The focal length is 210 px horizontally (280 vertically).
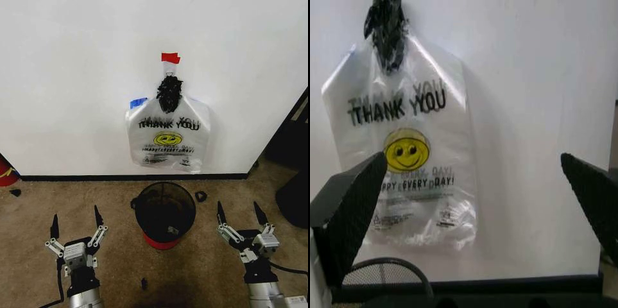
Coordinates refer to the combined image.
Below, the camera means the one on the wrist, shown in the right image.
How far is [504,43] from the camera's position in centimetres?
46.6

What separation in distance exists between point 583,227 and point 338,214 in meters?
0.628

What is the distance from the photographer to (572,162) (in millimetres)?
112

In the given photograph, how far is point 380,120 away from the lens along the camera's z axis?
471 mm

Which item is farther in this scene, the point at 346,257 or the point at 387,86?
the point at 387,86

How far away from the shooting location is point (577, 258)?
0.591 metres

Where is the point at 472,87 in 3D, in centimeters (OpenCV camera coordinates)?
(1.8, -11.6, 48.7)

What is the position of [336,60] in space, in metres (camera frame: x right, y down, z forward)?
(-0.303, -0.167, 0.474)

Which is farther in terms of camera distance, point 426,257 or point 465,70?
point 426,257

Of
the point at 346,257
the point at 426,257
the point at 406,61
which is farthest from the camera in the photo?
the point at 426,257

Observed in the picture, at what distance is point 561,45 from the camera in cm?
46.7

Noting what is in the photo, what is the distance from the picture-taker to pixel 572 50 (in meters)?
0.470

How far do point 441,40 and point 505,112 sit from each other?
0.191m

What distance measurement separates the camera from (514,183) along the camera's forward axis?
540mm

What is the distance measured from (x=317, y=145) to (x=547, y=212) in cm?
62.2

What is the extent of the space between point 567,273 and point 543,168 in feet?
0.843

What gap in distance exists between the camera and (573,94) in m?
0.491
